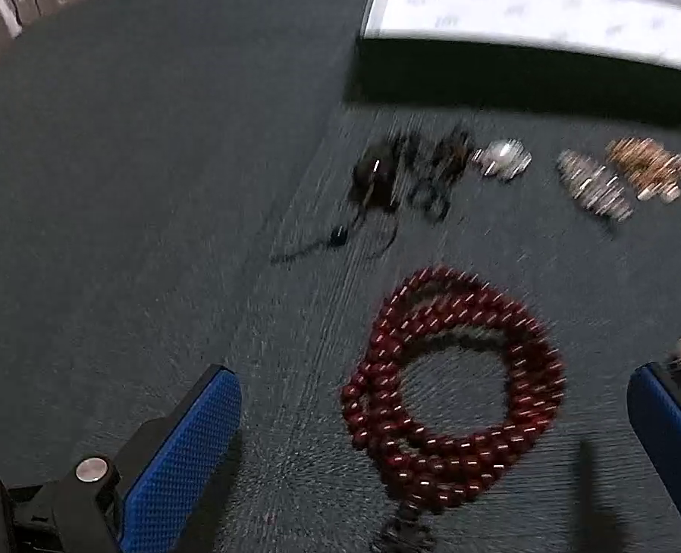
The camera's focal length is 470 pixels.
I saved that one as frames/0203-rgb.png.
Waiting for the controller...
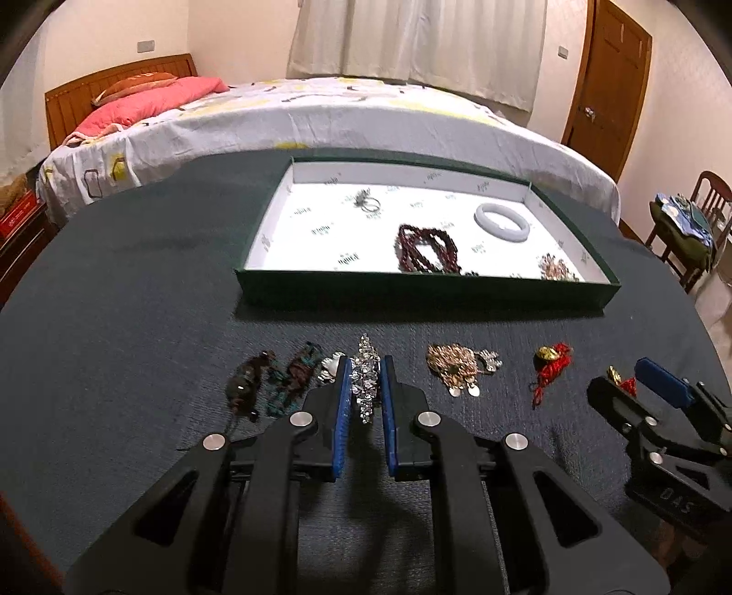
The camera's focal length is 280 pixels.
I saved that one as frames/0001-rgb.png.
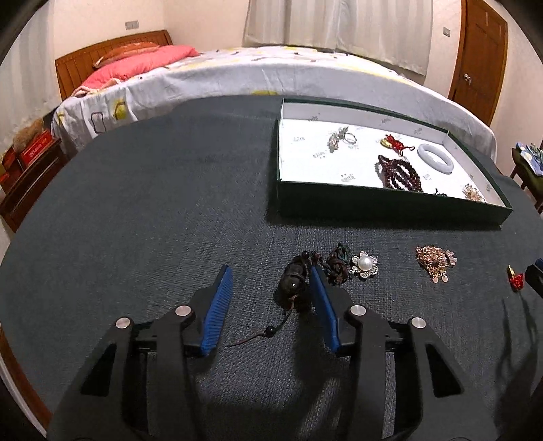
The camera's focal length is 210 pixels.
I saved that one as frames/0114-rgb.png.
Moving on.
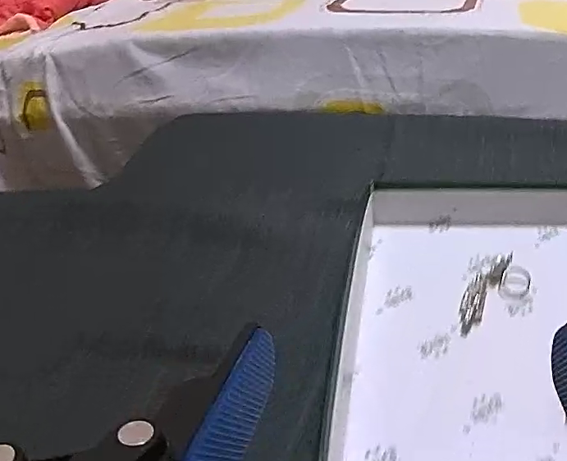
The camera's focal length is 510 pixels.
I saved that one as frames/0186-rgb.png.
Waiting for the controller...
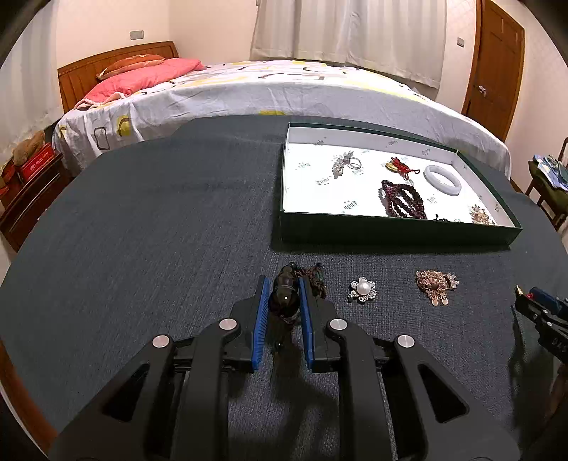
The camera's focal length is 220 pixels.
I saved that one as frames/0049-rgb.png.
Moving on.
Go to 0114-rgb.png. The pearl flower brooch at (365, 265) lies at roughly 13.1 centimeters from the camera.
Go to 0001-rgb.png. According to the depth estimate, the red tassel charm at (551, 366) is 15.4 centimeters from the camera.
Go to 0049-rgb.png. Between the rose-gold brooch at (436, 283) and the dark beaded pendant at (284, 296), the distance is 13.3 centimeters.
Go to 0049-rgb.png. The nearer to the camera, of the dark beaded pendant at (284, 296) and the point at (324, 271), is the dark beaded pendant at (284, 296).
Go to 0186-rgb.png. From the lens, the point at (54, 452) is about 24.2 centimeters away.
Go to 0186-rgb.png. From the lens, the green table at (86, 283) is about 34.8 centimeters away.
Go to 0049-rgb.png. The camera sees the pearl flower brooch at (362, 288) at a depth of 15.0 centimeters.
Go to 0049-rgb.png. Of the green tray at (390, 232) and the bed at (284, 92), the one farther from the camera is the bed.
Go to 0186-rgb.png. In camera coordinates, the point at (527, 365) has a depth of 23.5 centimeters.
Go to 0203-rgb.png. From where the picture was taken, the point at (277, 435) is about 13.3 centimeters away.
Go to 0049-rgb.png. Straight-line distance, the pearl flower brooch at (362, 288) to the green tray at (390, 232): 5.6 centimeters.
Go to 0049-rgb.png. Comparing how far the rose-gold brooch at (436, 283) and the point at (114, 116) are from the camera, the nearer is the rose-gold brooch at (436, 283).
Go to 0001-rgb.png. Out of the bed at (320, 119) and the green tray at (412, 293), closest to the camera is the green tray.
